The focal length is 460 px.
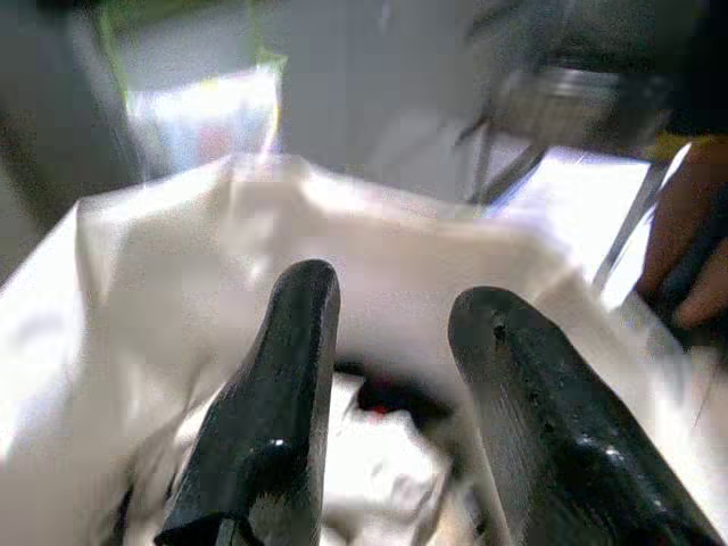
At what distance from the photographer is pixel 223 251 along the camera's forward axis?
1.094 feet

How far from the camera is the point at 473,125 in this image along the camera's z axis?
0.94 meters

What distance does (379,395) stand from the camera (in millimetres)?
430

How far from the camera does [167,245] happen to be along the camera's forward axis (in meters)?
0.31

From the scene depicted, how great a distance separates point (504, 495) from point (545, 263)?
18.3 cm

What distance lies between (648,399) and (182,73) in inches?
18.64

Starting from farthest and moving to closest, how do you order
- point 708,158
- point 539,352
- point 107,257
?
point 708,158 → point 107,257 → point 539,352

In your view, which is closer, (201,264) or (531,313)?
(531,313)

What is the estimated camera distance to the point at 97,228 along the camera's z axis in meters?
0.29

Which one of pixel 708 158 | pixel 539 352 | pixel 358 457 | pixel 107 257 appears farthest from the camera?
pixel 708 158

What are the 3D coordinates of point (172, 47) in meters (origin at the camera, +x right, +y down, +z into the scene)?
(-0.180, -0.209, 0.444)

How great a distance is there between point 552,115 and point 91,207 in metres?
0.84

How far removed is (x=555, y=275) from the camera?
0.23 metres

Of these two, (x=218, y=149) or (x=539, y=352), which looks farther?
(x=218, y=149)

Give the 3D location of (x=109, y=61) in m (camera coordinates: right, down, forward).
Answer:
(-0.223, -0.180, 0.412)

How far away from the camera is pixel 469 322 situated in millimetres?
90

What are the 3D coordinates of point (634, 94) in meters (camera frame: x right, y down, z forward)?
(0.519, -0.320, 0.867)

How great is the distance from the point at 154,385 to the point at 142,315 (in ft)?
0.24

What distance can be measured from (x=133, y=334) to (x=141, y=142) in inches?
7.55

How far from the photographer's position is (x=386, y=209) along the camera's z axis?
0.908 feet

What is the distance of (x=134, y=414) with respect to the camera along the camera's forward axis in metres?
0.35

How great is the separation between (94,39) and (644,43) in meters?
0.93
